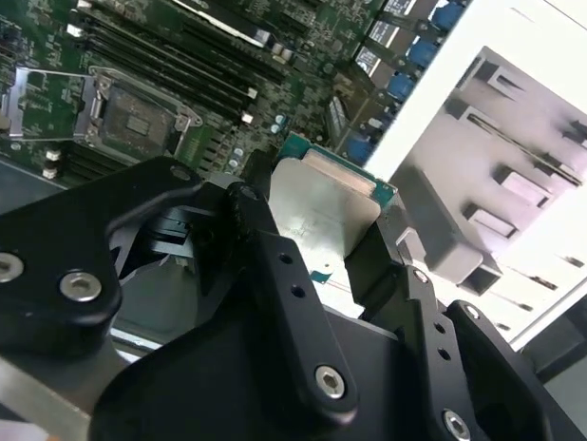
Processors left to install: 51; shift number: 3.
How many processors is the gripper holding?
The gripper is holding one processor.
Given the socket located at column 131, row 119 and the cpu located at column 322, row 204, return the one closer to the camera.
The cpu.
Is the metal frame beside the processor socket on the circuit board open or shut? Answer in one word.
Open
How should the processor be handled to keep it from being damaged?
By its edges, without touching the contacts.
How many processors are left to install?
51 processors
